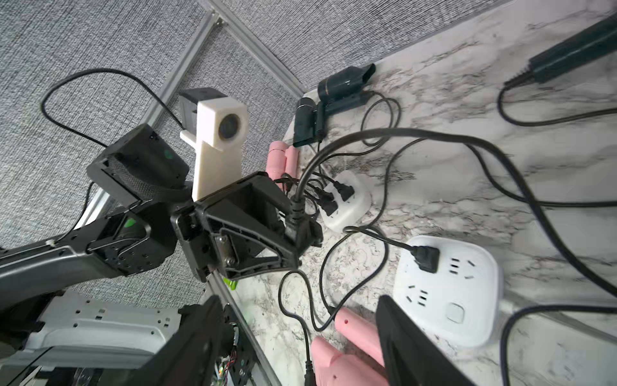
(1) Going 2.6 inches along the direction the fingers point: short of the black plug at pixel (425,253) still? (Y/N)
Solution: Y.
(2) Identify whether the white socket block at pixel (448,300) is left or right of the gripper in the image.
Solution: right
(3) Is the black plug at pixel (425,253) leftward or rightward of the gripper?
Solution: right
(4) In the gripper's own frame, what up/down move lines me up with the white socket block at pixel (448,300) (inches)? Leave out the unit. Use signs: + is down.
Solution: 4.6
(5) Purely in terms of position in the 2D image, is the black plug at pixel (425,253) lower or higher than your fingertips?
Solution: Higher.
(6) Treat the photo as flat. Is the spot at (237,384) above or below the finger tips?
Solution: Below.
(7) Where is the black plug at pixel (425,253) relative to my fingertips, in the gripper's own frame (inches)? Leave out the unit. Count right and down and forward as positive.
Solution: (5.5, 3.4, 5.0)
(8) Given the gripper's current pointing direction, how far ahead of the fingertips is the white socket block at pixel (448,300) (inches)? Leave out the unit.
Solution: 3.7
